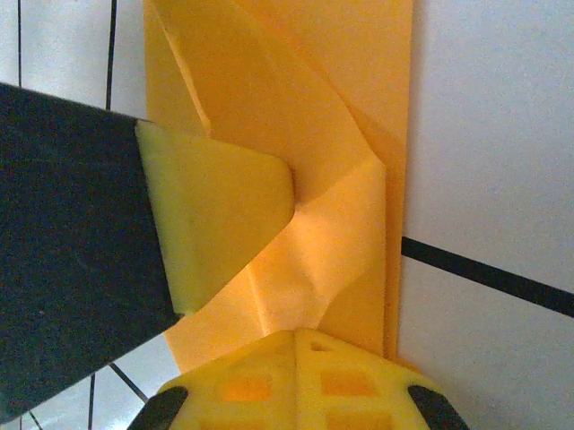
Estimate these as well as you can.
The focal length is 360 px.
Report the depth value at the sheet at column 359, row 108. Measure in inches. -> 3.0
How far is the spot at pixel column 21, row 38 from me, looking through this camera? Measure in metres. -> 0.190
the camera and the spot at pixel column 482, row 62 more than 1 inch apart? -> Yep.
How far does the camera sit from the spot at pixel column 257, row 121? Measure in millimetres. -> 93
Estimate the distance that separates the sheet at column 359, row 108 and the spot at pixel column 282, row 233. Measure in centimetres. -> 3.5
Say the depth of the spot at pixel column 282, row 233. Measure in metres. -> 0.091
